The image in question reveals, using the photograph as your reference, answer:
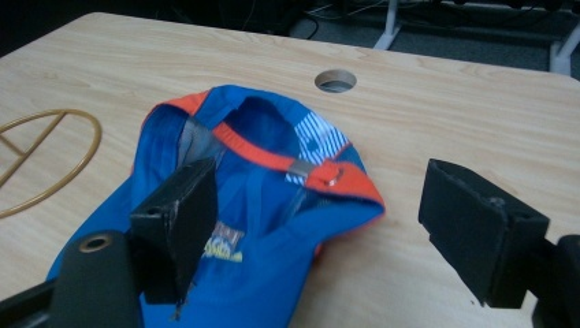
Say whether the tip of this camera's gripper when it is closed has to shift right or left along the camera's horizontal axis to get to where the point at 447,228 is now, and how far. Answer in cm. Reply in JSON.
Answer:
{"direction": "right", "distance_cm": 3.7}

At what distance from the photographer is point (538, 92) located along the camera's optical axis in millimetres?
309

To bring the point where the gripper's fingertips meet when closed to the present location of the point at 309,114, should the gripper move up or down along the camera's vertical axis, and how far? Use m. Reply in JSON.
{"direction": "up", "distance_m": 0.050}

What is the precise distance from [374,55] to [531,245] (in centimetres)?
36.3

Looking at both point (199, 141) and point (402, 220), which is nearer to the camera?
point (402, 220)

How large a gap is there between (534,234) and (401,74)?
12.76 inches

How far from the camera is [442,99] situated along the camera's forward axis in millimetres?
317

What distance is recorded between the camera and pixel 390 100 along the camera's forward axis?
32.3 centimetres

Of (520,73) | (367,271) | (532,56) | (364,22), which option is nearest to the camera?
(367,271)

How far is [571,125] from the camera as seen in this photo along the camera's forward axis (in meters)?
0.275

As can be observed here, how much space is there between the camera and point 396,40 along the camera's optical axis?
61.06 inches

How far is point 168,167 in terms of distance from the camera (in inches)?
9.77

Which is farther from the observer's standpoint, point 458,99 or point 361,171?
point 458,99

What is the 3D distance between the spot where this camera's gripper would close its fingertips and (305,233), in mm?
86

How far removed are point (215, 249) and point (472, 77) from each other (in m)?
0.330

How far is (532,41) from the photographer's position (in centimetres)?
141.2

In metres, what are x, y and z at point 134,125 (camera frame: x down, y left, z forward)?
(-0.044, 0.178, 0.340)

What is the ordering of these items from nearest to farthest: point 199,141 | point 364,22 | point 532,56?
point 199,141 < point 532,56 < point 364,22

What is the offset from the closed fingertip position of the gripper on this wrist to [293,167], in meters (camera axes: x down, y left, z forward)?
(-0.004, 0.006, 0.125)

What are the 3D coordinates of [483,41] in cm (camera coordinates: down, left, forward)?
(-60.5, -96.1, 146.1)

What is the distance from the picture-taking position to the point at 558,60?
1244mm

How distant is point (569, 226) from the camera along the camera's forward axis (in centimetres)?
21.3

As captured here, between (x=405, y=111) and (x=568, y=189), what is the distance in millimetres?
146

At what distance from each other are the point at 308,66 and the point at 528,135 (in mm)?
247

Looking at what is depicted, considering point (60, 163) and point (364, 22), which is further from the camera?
point (364, 22)

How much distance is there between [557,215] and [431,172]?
201 millimetres

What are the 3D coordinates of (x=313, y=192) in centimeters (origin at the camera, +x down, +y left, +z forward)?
(2.1, -1.8, 22.1)
